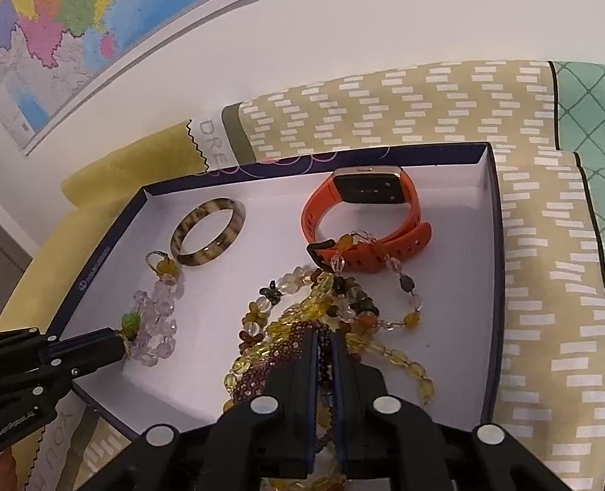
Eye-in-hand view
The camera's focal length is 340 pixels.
(1) Going by depth from the camera, is pixel (196, 334) the nearer one relative to pixel (52, 118)?
Solution: yes
(2) Which is closer to the camera if you compare pixel (372, 282) and pixel (436, 400)? Reply in plain English.
Solution: Looking at pixel (372, 282) and pixel (436, 400), what sits nearer the lens is pixel (436, 400).
(3) Range to pixel (122, 79) (m)? Reply in plain English.
Solution: The camera depth at pixel (122, 79) is 0.333 m.
